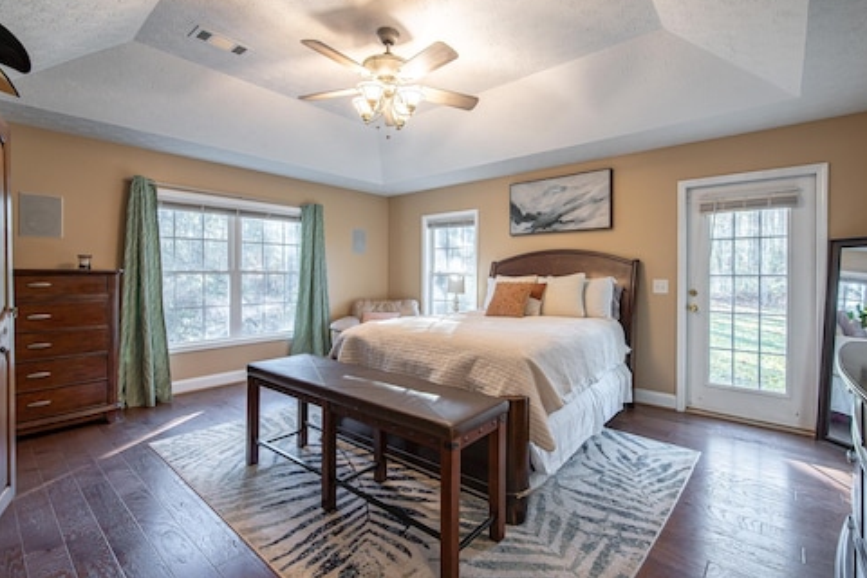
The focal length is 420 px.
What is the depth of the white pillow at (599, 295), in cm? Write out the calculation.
Edges: (602, 277), (602, 318)
Physical span ≈ 37.5 cm
Apparent span = 318 − 277 = 41 px
Distance = focal length × physical span / apparent span = 420 × 37.5 / 41 = 384.1 cm
